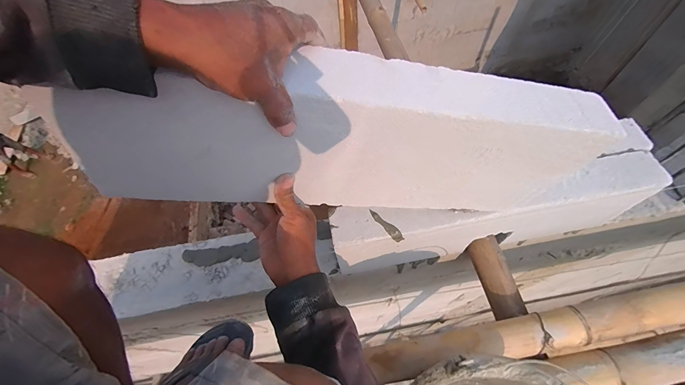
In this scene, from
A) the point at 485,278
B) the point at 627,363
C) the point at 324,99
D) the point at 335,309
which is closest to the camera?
the point at 324,99

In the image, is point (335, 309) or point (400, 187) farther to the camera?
point (400, 187)

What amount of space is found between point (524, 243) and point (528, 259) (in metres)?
0.204

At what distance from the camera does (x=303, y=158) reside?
345mm

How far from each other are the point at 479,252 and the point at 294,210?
1.498 ft

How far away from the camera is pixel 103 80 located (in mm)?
215

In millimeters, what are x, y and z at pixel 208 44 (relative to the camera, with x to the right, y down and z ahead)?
(-89, -97, 206)

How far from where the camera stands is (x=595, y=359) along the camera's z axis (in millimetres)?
504

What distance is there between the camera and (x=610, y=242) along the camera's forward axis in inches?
34.21

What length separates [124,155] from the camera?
320 millimetres

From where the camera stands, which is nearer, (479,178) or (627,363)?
(479,178)

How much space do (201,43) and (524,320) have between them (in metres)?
0.617

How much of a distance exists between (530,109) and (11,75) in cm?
44.1

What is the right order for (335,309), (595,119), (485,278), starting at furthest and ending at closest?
1. (485,278)
2. (595,119)
3. (335,309)

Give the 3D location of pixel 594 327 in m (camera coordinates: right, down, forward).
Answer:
(0.422, 0.226, 0.524)

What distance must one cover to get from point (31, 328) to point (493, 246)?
26.61 inches

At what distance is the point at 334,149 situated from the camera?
33.5 centimetres

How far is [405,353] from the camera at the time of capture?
534 mm

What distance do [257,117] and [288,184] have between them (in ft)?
0.333

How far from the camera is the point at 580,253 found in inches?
35.74

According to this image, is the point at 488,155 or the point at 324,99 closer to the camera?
the point at 324,99

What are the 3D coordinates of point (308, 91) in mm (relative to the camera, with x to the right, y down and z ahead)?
(-30, -88, 272)

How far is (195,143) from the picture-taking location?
0.311 metres
